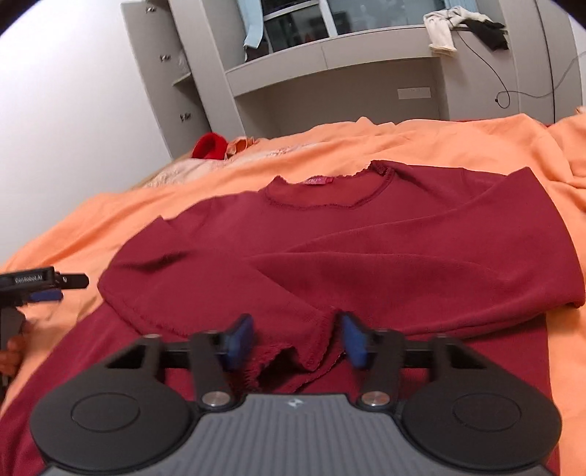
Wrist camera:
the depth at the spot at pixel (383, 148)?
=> around 415 mm
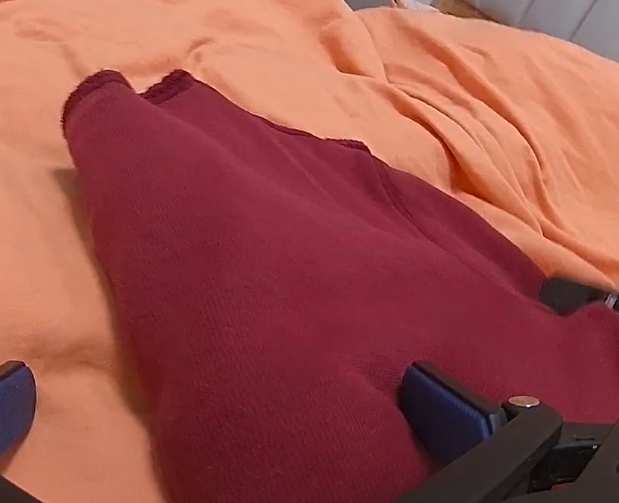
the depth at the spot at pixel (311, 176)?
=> around 253 mm
